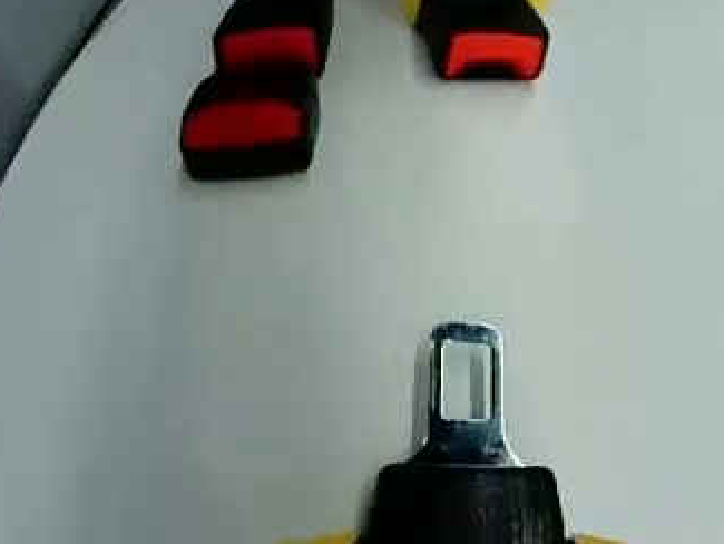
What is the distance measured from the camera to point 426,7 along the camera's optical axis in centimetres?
21.7

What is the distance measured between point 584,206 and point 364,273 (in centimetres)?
9.5

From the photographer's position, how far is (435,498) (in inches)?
4.35

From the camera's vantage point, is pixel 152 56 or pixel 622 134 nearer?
pixel 622 134

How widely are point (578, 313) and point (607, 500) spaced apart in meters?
0.068

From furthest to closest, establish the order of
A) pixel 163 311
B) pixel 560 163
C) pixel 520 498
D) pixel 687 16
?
1. pixel 687 16
2. pixel 560 163
3. pixel 163 311
4. pixel 520 498

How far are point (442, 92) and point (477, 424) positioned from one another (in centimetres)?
15.1

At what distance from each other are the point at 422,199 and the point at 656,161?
0.388 feet

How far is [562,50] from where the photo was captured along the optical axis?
22.9 cm

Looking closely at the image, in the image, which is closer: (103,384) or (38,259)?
(103,384)

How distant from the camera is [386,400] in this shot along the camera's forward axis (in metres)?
0.148

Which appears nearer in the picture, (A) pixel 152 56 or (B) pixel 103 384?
(B) pixel 103 384

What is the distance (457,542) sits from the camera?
10.0 centimetres

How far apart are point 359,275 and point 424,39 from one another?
0.143m

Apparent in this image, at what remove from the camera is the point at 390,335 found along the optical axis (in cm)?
15.8

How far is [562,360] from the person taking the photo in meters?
0.150

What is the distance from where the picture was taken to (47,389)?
0.507 ft

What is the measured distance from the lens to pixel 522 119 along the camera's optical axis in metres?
0.202

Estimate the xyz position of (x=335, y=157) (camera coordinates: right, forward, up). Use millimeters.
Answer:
(-12, 194, 48)

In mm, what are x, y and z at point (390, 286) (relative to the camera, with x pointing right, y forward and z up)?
(10, 166, -5)

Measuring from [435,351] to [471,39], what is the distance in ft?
0.453

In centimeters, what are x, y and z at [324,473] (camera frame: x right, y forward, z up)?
(-1.3, 13.8, -6.2)

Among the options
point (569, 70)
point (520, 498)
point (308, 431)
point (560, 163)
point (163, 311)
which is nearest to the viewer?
point (520, 498)
